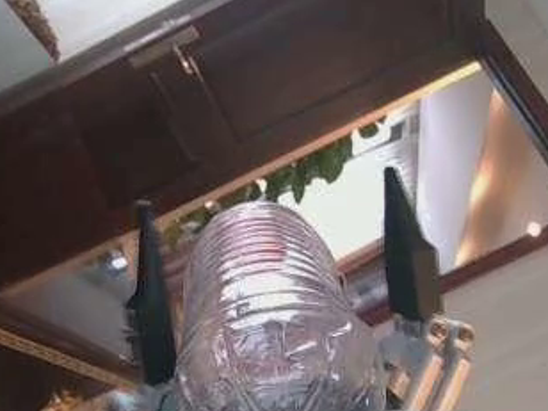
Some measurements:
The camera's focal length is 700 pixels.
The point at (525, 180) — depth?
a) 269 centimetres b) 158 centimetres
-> a
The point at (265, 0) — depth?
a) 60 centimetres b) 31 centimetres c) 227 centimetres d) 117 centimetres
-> c
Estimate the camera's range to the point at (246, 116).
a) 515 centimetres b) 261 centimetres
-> b
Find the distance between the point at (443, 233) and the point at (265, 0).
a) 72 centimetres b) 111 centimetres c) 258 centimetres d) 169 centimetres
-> b
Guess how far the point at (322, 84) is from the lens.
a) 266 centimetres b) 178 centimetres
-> a
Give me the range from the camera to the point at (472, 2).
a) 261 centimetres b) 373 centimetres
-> a
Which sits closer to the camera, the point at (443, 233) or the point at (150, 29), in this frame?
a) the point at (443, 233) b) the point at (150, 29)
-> b
